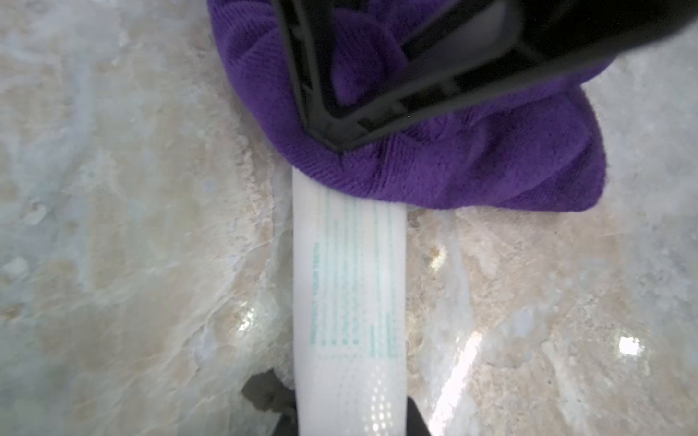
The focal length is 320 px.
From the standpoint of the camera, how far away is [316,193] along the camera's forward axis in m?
0.10

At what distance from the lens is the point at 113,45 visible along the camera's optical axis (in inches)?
4.82

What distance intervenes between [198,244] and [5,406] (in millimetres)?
62

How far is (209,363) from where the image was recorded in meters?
0.10

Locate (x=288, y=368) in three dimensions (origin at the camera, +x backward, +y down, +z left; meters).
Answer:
(-0.100, 0.044, 0.019)

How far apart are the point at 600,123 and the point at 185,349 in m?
0.20

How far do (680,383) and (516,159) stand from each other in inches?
4.23

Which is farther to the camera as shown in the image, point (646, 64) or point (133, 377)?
point (646, 64)

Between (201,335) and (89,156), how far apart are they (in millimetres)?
69

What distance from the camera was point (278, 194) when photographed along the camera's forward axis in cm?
11.6

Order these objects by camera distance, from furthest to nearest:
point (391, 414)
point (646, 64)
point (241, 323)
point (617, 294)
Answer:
1. point (646, 64)
2. point (617, 294)
3. point (241, 323)
4. point (391, 414)

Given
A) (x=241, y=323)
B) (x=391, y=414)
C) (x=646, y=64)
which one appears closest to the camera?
(x=391, y=414)

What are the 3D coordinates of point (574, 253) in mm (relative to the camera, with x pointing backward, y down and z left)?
(-130, 13, -92)

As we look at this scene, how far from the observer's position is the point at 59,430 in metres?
0.09

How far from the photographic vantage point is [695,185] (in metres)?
0.15

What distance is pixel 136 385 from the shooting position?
0.09 metres

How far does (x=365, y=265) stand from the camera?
0.09 metres

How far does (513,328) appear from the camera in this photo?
0.12 metres

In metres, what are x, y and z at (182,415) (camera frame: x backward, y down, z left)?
(-0.093, 0.053, 0.048)

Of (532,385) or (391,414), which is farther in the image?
(532,385)

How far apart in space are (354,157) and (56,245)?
0.312 ft

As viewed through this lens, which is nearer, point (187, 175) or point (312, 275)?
point (312, 275)

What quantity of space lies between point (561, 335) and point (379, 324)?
8.0 centimetres
